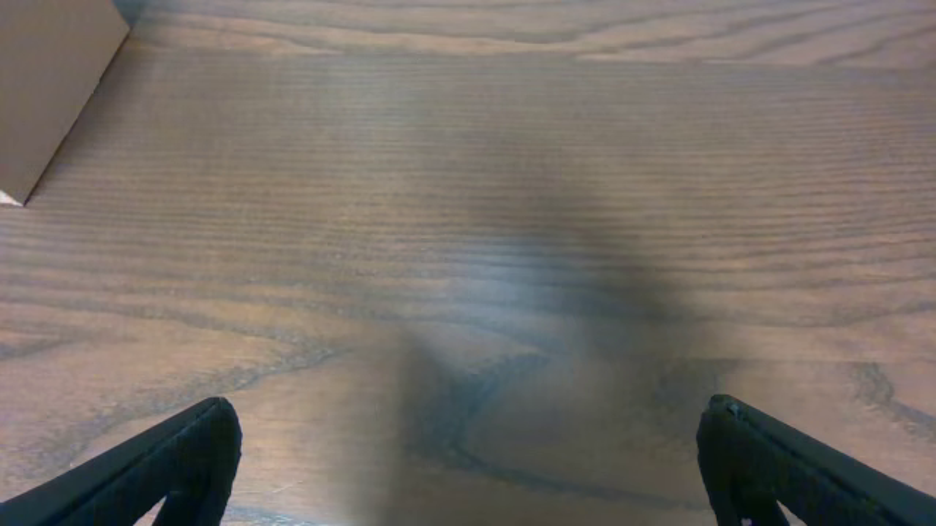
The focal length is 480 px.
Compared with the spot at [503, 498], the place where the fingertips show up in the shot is higher.
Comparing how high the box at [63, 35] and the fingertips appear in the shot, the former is higher.
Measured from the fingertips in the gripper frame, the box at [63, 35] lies 21.2 cm left, 7.6 cm up and 20.2 cm forward.
